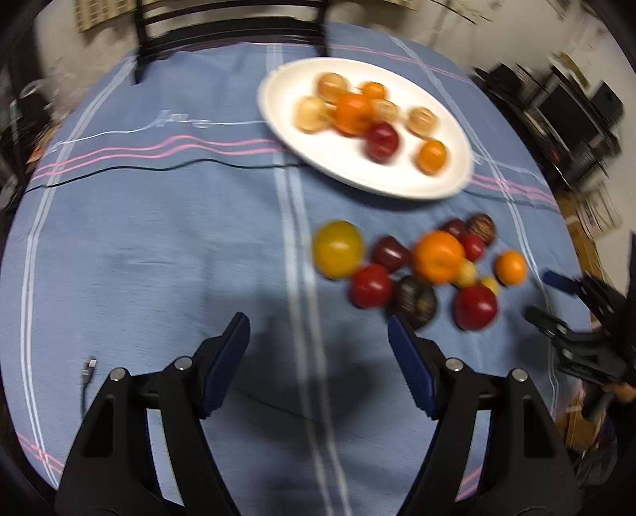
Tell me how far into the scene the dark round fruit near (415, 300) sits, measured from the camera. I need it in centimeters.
16.2 cm
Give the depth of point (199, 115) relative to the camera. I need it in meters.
0.224 m
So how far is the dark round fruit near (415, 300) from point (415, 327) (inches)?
0.8 in
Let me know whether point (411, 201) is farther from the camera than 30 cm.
nope
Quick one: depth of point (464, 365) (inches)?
2.8 in
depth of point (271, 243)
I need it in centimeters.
18.6 cm
